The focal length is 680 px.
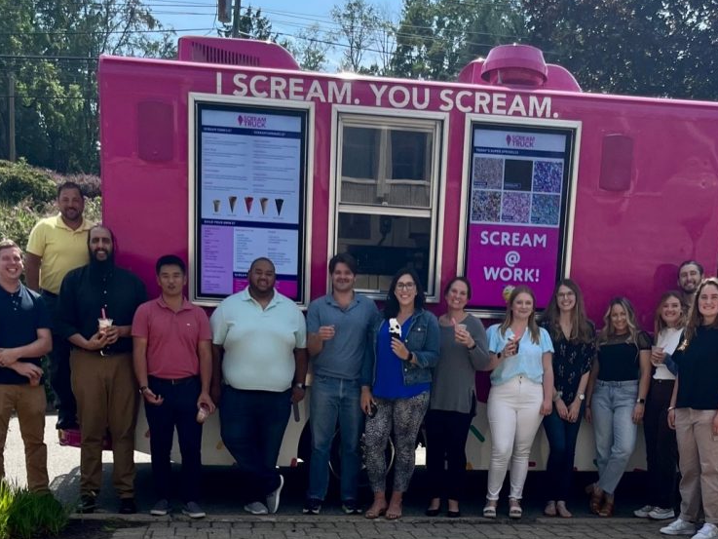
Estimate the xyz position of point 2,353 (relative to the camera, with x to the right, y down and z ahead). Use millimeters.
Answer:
(-2263, 532, 4428)

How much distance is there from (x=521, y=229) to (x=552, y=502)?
2062 mm

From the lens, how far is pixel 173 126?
4723mm

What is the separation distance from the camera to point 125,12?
42382 mm

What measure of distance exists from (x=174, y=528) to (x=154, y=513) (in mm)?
319

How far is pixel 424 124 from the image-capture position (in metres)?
4.90

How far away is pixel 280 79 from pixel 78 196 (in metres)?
1.66

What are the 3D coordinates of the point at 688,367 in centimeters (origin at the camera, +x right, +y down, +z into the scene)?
(225, 67, 461)

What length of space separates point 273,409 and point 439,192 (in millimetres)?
1921

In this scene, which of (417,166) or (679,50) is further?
(679,50)

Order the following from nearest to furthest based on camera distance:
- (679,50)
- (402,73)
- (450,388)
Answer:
(450,388) → (679,50) → (402,73)

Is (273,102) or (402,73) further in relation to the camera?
(402,73)

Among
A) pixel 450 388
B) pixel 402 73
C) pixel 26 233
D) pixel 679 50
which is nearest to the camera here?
pixel 450 388

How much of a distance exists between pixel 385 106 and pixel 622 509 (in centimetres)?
368

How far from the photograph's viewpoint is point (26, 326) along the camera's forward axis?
178 inches

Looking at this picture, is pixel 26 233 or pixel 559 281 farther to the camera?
pixel 26 233

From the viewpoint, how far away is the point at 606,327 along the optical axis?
500 centimetres

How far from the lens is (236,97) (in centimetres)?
476

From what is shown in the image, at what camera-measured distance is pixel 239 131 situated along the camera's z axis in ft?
15.7

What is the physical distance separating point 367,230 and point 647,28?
895 inches

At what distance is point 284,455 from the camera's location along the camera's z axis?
5063 mm

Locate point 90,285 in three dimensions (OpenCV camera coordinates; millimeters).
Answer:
(-1772, 102, 4576)

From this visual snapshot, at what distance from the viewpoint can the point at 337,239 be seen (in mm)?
4900
